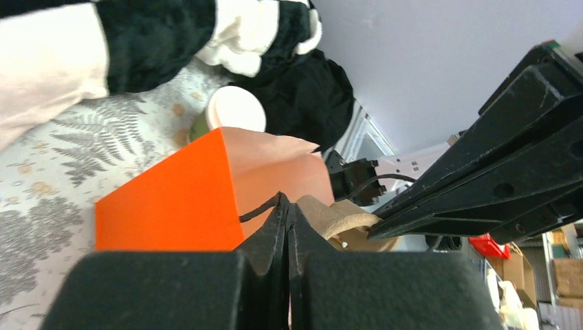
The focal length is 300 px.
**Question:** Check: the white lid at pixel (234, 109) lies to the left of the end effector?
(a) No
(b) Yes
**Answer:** b

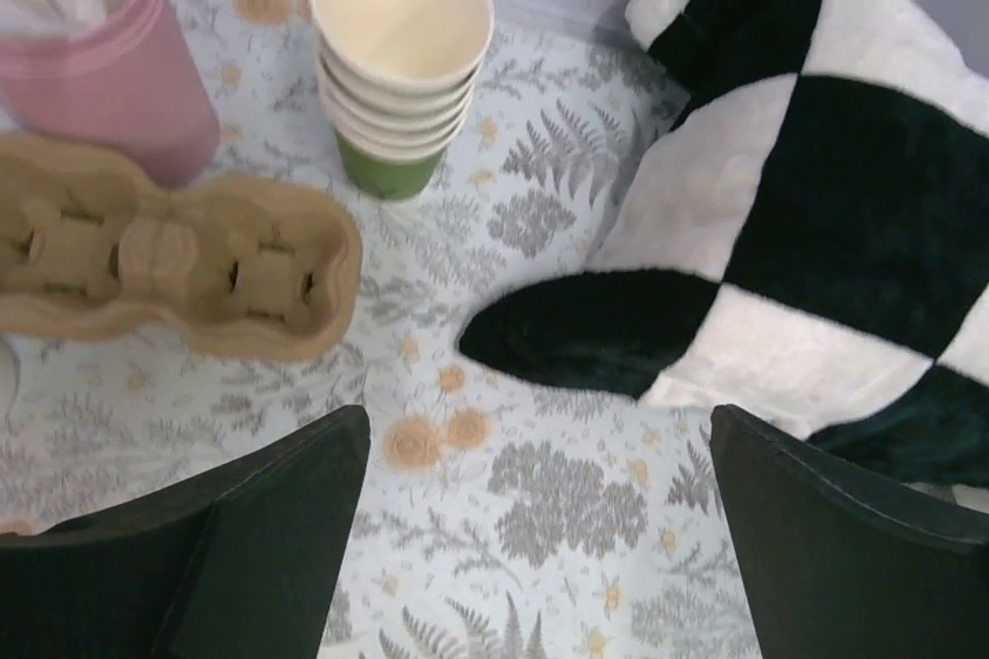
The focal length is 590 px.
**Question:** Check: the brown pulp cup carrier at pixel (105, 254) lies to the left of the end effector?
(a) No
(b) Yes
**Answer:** b

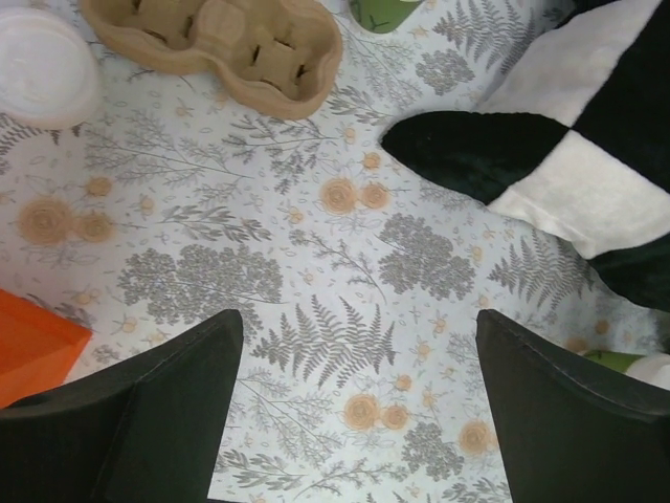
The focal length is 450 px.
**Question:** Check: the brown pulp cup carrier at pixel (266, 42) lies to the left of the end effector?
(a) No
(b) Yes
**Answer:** b

